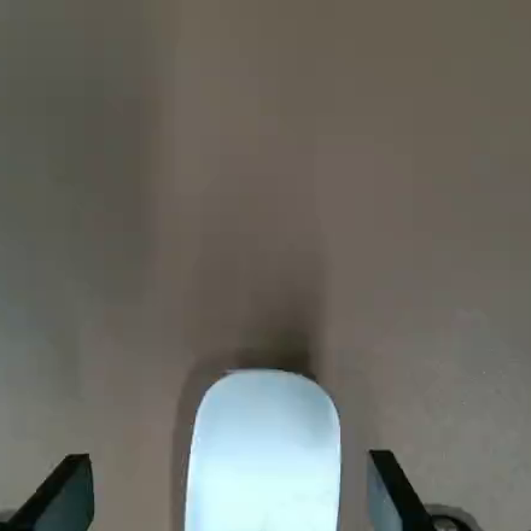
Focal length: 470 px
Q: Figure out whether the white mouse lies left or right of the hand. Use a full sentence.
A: To center on the white mouse, the arm must translate right.
